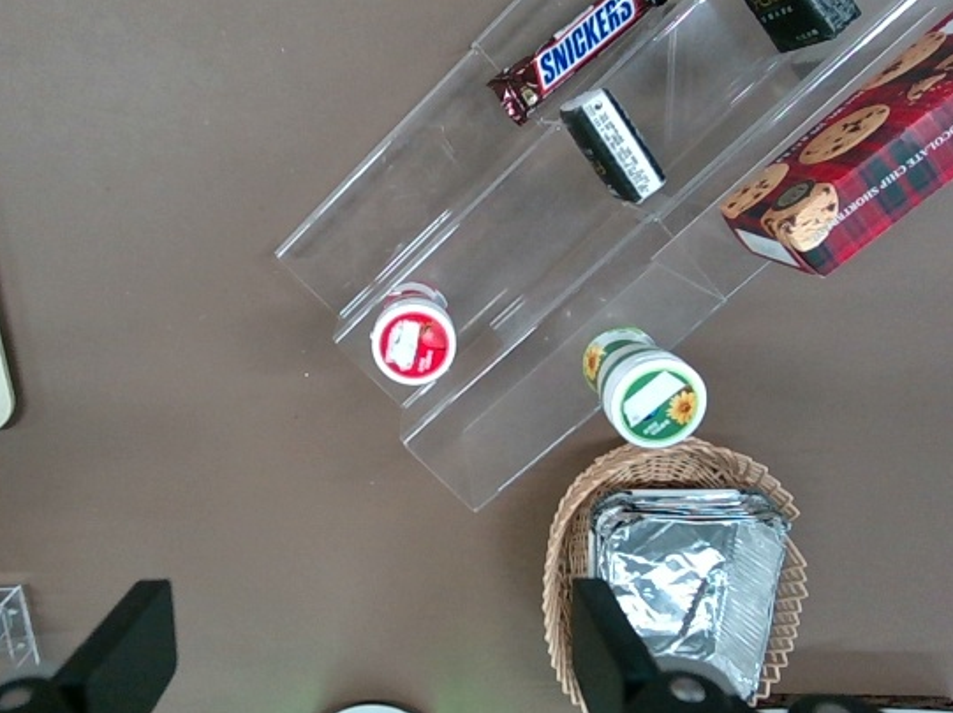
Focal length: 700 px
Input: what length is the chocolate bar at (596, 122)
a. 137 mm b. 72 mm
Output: b
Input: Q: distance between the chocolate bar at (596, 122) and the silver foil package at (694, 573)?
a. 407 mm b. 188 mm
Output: a
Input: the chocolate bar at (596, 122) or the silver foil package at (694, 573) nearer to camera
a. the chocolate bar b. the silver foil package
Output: a
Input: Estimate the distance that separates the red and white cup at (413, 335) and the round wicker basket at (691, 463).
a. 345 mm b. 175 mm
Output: a
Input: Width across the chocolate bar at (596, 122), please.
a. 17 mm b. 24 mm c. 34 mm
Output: c
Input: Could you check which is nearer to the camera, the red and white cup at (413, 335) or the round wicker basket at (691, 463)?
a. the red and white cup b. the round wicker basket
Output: a
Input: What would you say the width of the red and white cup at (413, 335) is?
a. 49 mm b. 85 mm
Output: a
